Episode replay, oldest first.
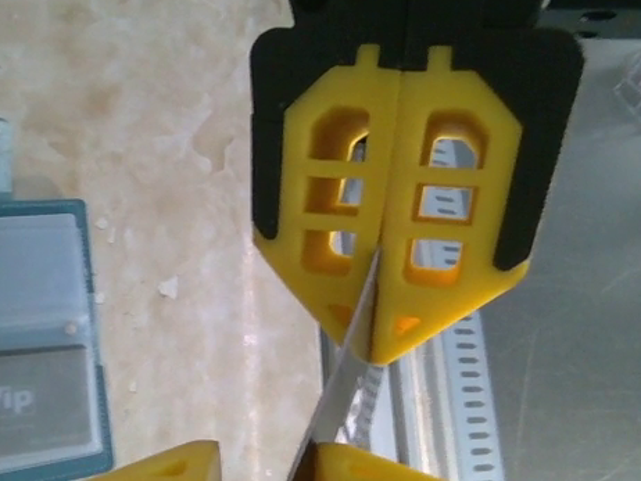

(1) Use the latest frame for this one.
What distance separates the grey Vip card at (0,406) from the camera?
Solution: Close to 25.8 centimeters.
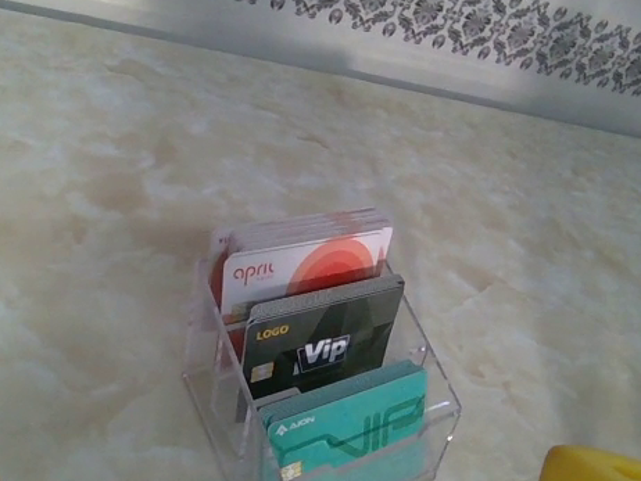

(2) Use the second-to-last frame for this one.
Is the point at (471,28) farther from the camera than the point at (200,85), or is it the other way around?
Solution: The farther one is the point at (200,85).
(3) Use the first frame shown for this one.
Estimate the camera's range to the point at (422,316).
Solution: The depth is 10.8 centimeters.
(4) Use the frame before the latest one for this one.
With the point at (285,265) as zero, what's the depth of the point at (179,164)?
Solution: By about 25.1 centimeters.
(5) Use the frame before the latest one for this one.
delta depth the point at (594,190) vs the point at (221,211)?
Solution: About 19.3 centimeters.
